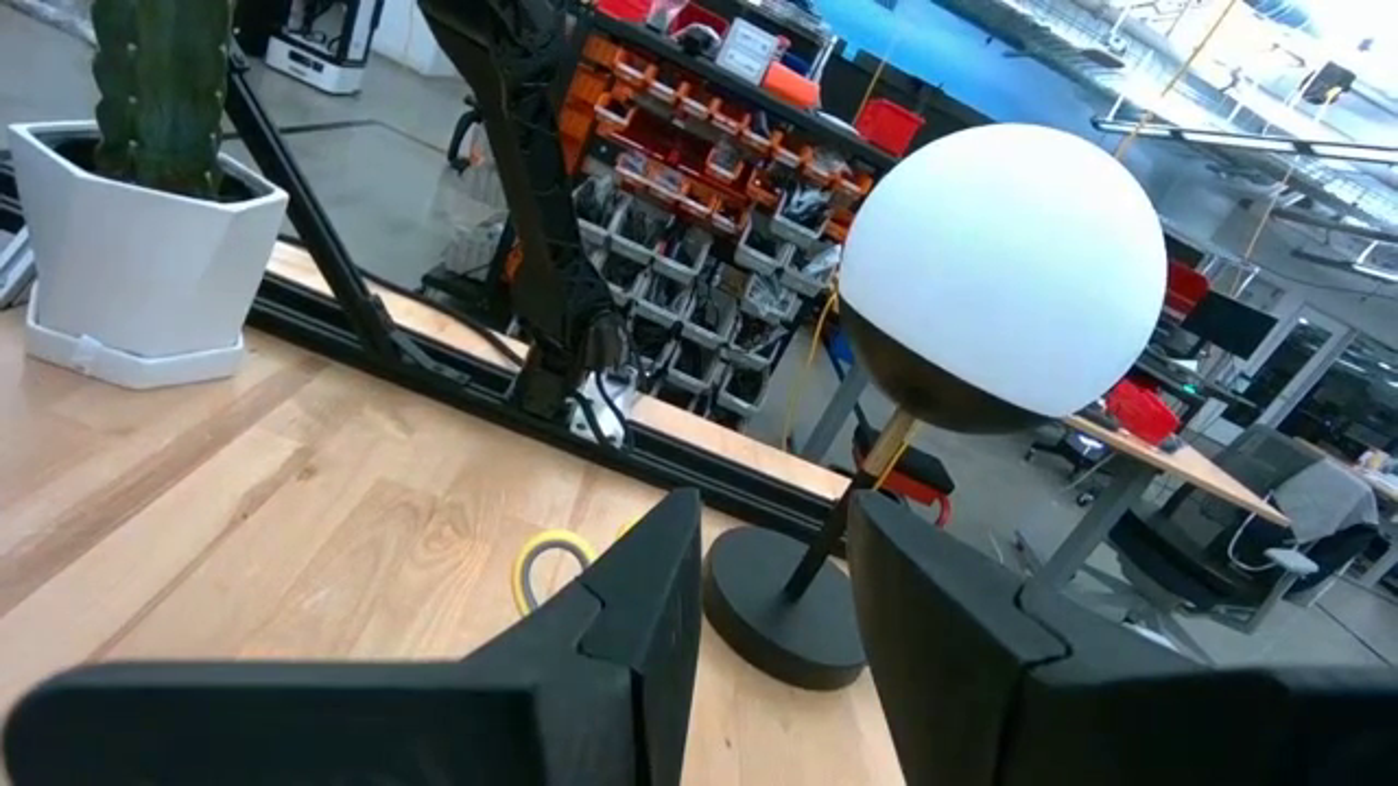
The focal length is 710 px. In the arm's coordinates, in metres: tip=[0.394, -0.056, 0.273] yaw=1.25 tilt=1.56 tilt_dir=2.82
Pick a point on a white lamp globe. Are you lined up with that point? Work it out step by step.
White lamp globe: at (1001, 269)
Spot straight below the gripper: below the picture
Gap right in the picture ≈ 0.152 m
Gap up in the picture ≈ 0.302 m
Picture right, in the arm's axes = (cos(yaw), sin(yaw)) = (cos(1.25), sin(1.25)) = (0.315, 0.949)
Picture up, in the arm's axes = (-sin(yaw), cos(yaw)) = (-0.949, 0.315)
Move = gap right * picture right + gap up * picture up = 0.152 * (0.315, 0.949) + 0.302 * (-0.949, 0.315) = (-0.239, 0.239) m
Target = tip + move = (0.394, -0.056) + (-0.239, 0.239) = (0.155, 0.183) m
Distance to move = sqrt((-0.239)^2 + 0.239^2) = 0.338 m
Lined up (within 0.02 m)? 0.338 >= 0.02, so no
